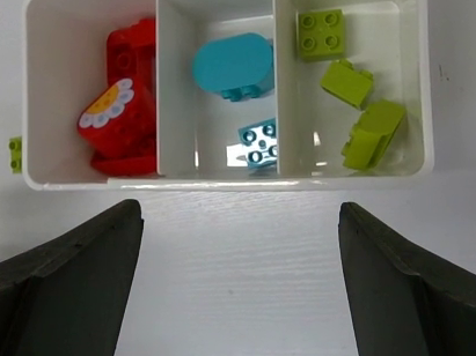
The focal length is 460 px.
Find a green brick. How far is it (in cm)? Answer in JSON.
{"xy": [375, 128], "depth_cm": 28.4}
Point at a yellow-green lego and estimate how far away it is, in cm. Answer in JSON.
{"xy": [346, 82], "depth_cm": 30.4}
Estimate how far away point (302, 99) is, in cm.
34.4
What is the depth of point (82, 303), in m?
0.101
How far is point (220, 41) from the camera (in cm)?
33.3
